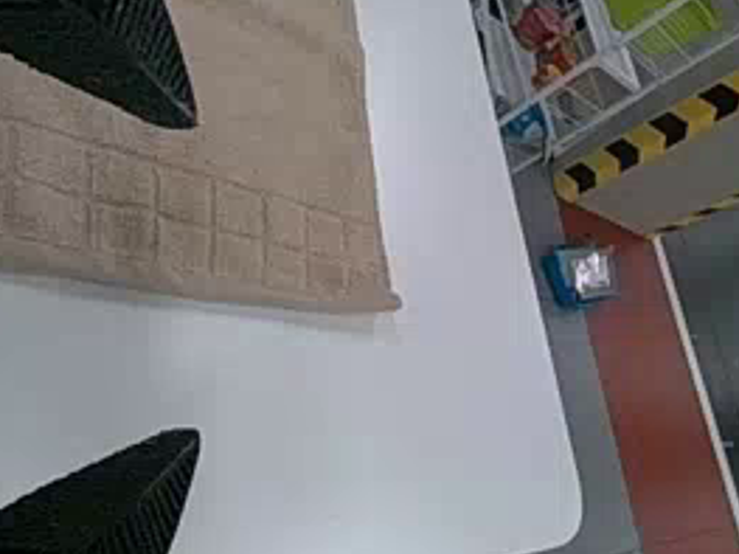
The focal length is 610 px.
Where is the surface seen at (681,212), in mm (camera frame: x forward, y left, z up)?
(2609, -1408, 293)

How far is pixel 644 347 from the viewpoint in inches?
94.72

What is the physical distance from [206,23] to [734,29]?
5.373ft

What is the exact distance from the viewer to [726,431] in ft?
8.750

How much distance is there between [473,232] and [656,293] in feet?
8.324

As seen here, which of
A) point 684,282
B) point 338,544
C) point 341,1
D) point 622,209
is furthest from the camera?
point 684,282

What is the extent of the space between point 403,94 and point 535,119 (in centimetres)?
129.5

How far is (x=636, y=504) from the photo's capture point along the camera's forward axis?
76.22 inches

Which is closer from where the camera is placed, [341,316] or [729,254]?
[341,316]

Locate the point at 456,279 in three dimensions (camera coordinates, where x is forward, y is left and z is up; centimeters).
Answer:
(44.7, -6.5, -0.2)

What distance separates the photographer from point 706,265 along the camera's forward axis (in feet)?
10.995

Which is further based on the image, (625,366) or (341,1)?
(625,366)

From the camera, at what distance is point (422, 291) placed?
0.420 meters

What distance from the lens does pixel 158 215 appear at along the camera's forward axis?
315 mm

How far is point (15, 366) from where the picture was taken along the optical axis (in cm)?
25.3

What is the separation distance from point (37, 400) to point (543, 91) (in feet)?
5.148

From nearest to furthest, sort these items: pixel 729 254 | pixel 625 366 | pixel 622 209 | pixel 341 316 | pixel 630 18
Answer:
pixel 341 316
pixel 630 18
pixel 625 366
pixel 622 209
pixel 729 254

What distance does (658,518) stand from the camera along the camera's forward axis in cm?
199.0

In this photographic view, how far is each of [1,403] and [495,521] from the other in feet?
0.906

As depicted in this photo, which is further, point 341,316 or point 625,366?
point 625,366

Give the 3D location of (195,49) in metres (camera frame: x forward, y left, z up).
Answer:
(0.372, 0.101, 0.134)

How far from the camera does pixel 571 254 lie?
6.803 ft

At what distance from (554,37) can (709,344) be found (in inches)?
79.47
